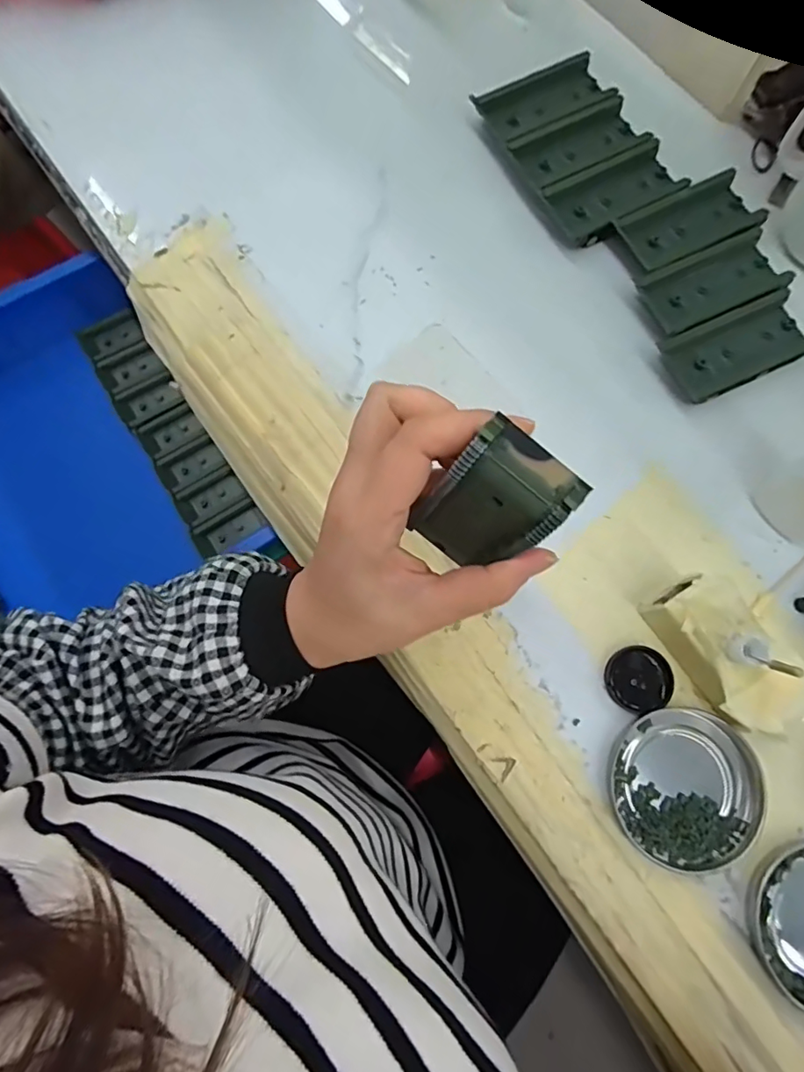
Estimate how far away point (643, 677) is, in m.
0.289
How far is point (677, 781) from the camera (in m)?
0.276
